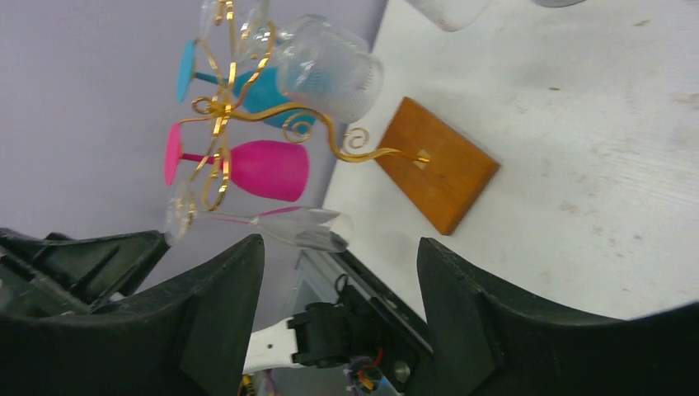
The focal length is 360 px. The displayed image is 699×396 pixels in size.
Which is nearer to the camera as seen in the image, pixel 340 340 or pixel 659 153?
pixel 659 153

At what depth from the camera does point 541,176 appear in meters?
0.409

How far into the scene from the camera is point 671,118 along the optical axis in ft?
1.055

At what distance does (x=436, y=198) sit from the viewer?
0.507 m

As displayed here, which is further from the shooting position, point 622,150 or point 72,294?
point 622,150

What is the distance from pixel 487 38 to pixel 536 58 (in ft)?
0.290

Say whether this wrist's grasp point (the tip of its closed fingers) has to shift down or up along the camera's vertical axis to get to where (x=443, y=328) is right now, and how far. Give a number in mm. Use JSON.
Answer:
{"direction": "down", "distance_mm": 22}

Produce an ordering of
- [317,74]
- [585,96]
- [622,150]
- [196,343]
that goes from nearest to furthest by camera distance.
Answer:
[196,343]
[317,74]
[622,150]
[585,96]

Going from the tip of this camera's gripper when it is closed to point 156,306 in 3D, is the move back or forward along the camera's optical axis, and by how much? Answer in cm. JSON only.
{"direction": "back", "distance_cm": 7.5}

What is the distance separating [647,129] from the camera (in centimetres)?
33.5

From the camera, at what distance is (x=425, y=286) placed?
0.132 metres

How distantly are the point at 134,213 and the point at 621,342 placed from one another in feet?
2.299

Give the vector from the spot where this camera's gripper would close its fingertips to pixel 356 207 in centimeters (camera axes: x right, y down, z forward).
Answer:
(2.2, 0.1, 54.0)

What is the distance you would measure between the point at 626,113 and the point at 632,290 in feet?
0.562

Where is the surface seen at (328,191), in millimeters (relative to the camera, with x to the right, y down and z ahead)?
(-40, -12, 778)

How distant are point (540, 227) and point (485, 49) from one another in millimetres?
258

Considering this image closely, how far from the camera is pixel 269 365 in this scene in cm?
49.4

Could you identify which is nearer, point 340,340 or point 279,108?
point 279,108

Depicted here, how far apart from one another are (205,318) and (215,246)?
672mm

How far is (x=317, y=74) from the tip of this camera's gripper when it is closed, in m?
0.179

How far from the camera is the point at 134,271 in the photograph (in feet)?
1.055

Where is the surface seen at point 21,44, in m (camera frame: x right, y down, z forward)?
(-0.436, -0.204, 0.474)

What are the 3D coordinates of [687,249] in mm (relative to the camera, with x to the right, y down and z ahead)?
(290, 44, 302)

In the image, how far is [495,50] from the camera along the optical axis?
48.3 centimetres

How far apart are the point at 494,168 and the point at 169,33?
521 mm

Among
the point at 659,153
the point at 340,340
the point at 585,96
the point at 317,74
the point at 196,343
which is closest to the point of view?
the point at 196,343

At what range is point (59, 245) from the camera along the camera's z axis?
307mm
